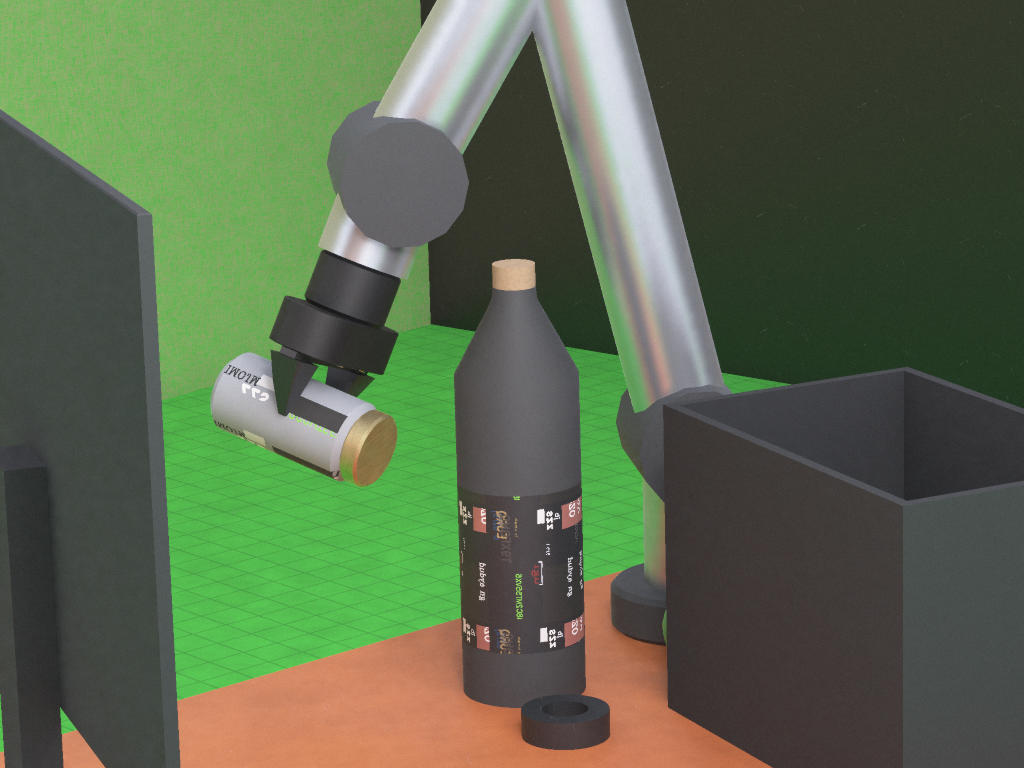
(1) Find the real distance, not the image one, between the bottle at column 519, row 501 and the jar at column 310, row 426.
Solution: 19 centimeters
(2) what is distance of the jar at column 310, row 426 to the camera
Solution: 252 centimeters
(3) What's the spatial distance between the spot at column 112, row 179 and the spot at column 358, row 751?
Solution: 342 centimeters
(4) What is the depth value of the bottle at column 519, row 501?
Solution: 243 centimeters
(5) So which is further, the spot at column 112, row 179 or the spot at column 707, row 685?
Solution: the spot at column 112, row 179
